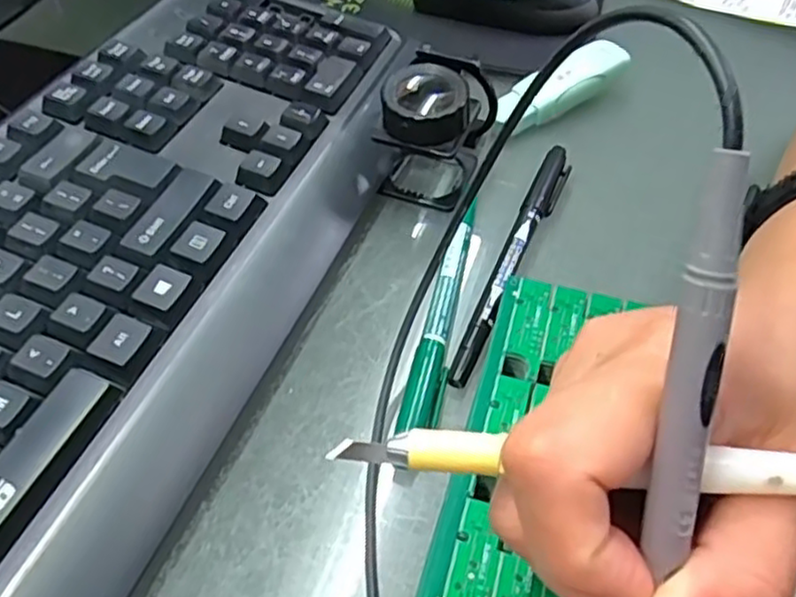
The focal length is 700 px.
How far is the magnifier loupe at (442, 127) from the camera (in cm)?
32.8
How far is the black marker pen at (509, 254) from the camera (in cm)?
30.4
